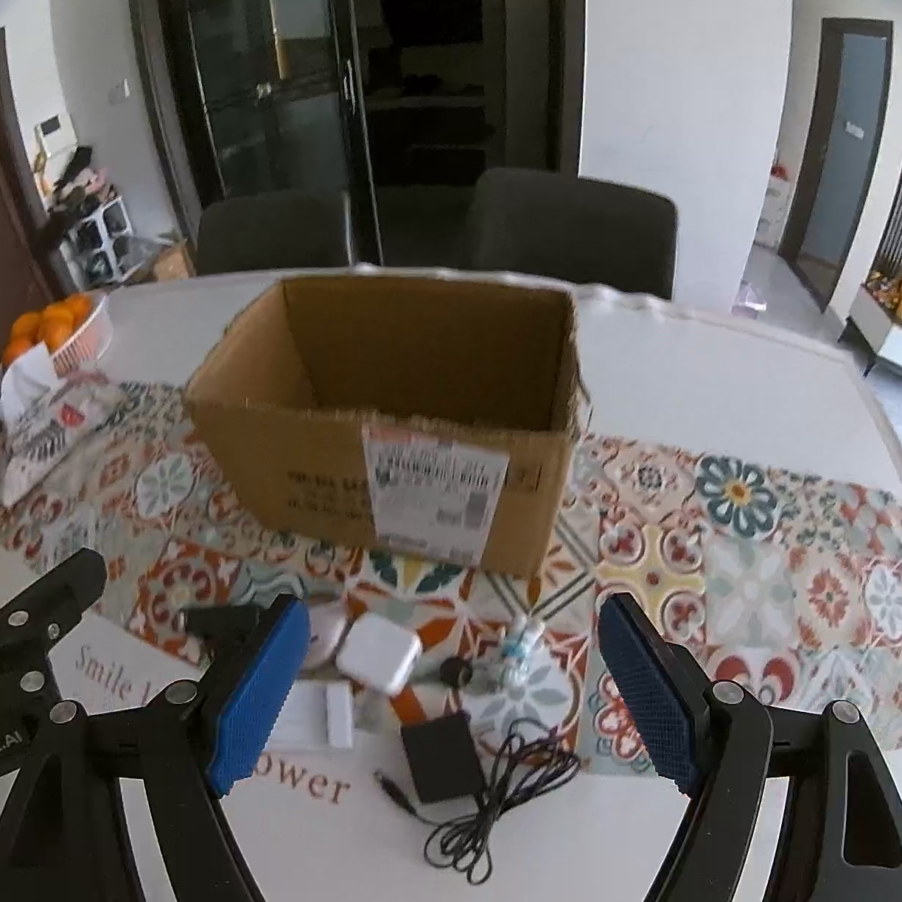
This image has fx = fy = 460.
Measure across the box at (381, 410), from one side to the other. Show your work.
Physical span: about 20.8 cm
Edges: (358, 545), (405, 276)
Apparent span = sqrt((405 - 358)^2 + (545 - 276)^2) = 273 px
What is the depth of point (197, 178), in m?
1.37
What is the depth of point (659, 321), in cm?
54.3
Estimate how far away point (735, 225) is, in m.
1.08
